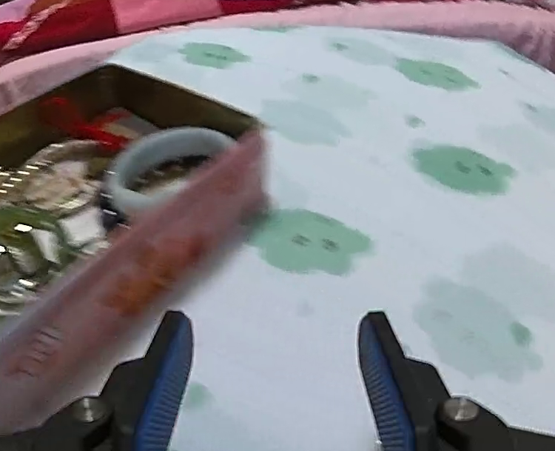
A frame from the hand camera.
**Question:** the depth at the spot at (187, 236)?
**Answer:** approximately 0.206 m

**Question:** Which is the more faraway one, the spot at (56, 381) or the spot at (444, 309)?
**Answer:** the spot at (444, 309)

**Question:** How far from the camera would you say the spot at (216, 85) is?
**Answer:** approximately 0.340 m

**Question:** Estimate depth: the spot at (350, 32).
**Answer:** approximately 0.407 m

